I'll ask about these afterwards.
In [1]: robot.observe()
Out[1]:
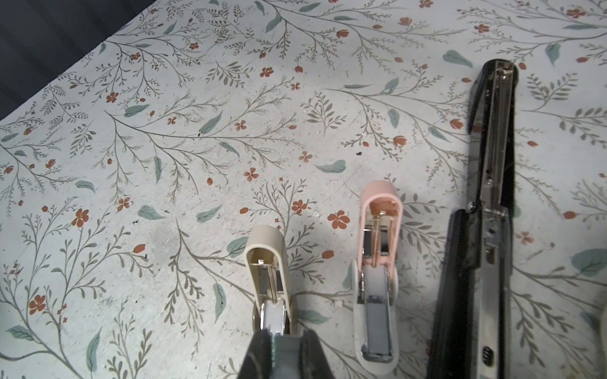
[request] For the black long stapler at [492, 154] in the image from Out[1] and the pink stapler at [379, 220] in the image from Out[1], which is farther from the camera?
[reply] That would be the black long stapler.
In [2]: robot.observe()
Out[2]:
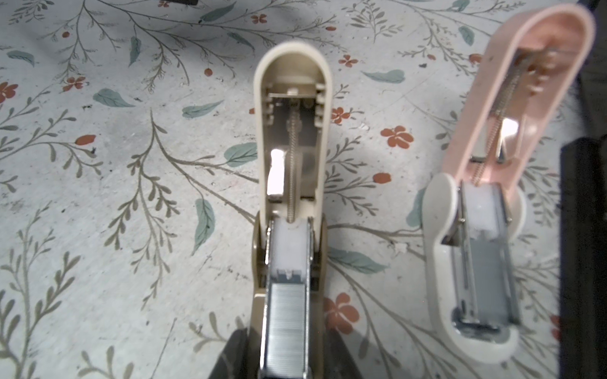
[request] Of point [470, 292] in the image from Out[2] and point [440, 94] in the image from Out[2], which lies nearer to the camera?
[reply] The nearer one is point [470, 292] in the image from Out[2].
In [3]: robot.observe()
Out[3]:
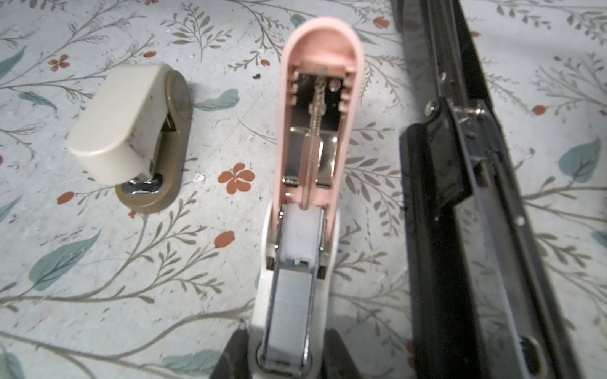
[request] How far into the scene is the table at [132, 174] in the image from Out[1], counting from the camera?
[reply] Roughly 26.3 centimeters from the viewpoint.
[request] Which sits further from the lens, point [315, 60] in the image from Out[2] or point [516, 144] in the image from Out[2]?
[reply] Point [516, 144] in the image from Out[2], it's more distant.
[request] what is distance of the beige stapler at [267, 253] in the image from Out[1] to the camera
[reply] Depth: 14.2 centimeters.
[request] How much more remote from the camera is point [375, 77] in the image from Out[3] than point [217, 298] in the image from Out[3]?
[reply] Around 5.5 centimeters, I think.
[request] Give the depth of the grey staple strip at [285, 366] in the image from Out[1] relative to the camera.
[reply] The camera is 7.9 centimeters from the grey staple strip at [285, 366] in the image from Out[1].
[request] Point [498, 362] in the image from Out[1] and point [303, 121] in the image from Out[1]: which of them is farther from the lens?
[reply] Point [303, 121] in the image from Out[1] lies farther out.
